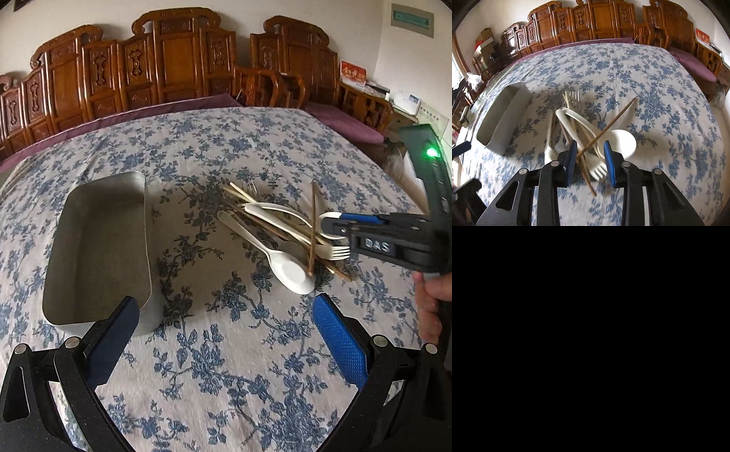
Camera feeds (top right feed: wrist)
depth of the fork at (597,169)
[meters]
0.140 meters.
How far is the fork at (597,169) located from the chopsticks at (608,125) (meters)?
0.080 meters.
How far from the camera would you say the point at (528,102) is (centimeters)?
26.9 centimeters.
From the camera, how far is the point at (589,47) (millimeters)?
468 millimeters.
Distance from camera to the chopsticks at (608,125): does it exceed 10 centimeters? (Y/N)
Y.
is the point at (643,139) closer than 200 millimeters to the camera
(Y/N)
Y.
